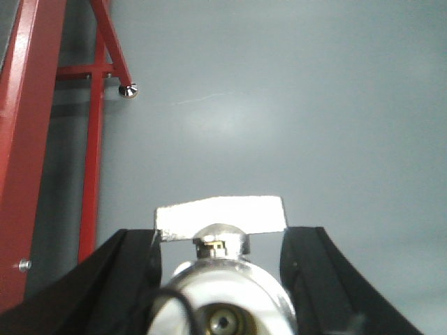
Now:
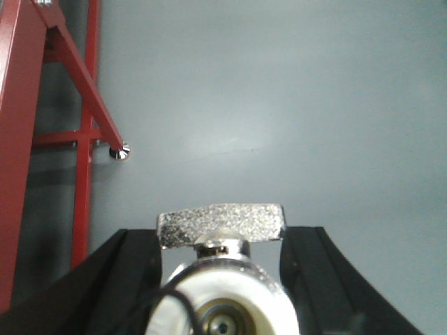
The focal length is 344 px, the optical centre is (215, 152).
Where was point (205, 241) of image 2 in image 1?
moved
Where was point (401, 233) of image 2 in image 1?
[412, 233]
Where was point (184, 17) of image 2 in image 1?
[203, 11]
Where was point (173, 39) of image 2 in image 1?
[191, 32]
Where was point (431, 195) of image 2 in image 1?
[443, 197]
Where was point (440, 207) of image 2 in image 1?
out of view
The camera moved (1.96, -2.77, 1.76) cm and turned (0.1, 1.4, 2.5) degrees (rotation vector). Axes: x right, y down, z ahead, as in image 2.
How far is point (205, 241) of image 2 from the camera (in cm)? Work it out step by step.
Same point in image 1: it moved, so can't triangulate
Estimated depth ≈ 23.8 cm
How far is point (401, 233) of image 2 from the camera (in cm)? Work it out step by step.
Same point in image 1: (412, 233)
Lens distortion: small
With the camera's turn undone = (412, 233) rotated by (-0.1, -1.4, -2.5) degrees = (404, 224)
Shift in y = 224 - 233 = -9 px, too small to triangulate
Estimated depth ≈ 122.9 cm
